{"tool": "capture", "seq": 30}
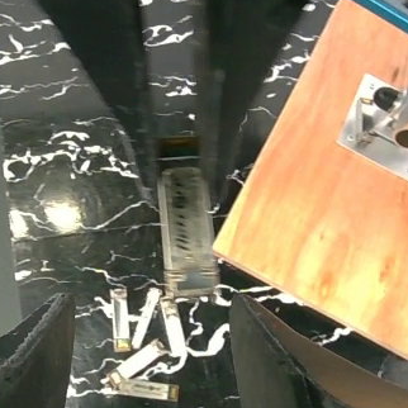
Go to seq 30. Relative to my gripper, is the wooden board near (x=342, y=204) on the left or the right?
right

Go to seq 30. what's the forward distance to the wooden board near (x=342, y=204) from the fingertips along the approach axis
0.273 meters

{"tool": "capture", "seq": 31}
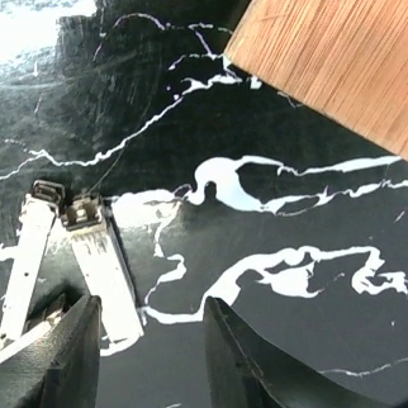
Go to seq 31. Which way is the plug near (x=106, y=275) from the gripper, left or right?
left

